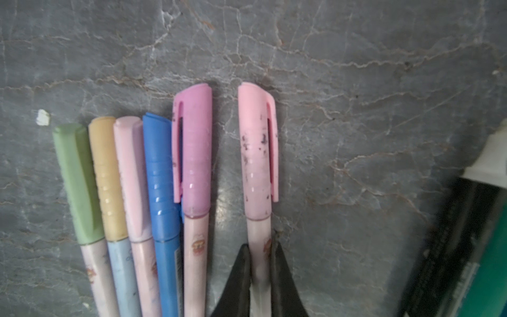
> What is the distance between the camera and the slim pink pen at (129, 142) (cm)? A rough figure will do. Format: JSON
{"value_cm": 8}
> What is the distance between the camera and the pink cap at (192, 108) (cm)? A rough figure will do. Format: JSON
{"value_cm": 8}
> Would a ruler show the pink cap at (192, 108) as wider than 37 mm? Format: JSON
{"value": false}
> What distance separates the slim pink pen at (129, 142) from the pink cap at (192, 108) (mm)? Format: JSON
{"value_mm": 34}
